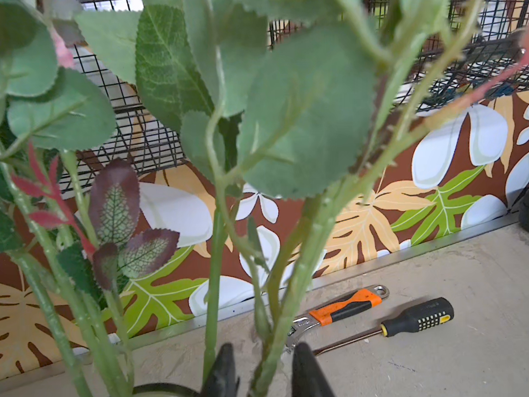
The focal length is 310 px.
1. distance camera the stem at column 23, row 260
In centimetres, please. Number only.
12.9
2. distance camera the screwdriver at column 425, row 315
In centimetres, please. Number only.
38.5
3. Before grasping the screwdriver at column 425, row 315, should you move the gripper right? Yes or no?
Yes
